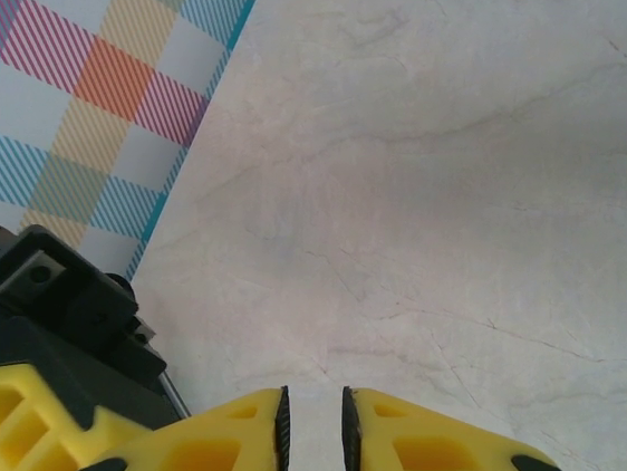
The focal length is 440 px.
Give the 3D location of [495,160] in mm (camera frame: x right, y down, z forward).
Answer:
(130, -54, 315)

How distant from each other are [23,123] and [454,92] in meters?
0.556

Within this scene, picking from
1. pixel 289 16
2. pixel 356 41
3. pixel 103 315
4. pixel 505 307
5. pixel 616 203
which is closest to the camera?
pixel 103 315

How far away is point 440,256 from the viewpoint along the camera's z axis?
0.324m

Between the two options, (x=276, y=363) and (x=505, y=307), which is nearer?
(x=505, y=307)

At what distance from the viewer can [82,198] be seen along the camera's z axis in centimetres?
66.1

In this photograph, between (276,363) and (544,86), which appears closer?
(544,86)

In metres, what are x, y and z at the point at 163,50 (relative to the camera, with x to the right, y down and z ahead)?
(-0.226, -0.278, 0.661)

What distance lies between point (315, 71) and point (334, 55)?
0.029 m

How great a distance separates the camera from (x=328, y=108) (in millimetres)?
464

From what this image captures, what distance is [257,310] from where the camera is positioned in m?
0.454

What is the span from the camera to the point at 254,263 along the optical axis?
47.8cm

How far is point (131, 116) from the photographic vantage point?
66.5cm

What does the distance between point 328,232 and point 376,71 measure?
16.3 cm

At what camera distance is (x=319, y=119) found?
46.9 cm

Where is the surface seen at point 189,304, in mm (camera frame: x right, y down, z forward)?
(-158, 87, 551)

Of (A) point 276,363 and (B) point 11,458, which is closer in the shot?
(B) point 11,458

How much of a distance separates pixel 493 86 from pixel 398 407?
0.316 meters

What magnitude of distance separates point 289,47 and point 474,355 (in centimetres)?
43.3

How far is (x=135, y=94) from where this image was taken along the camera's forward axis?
2.158 ft

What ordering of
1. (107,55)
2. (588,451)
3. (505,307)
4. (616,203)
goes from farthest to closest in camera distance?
(107,55)
(505,307)
(616,203)
(588,451)

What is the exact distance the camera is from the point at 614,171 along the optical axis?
0.260 meters

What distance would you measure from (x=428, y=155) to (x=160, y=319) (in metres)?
0.422
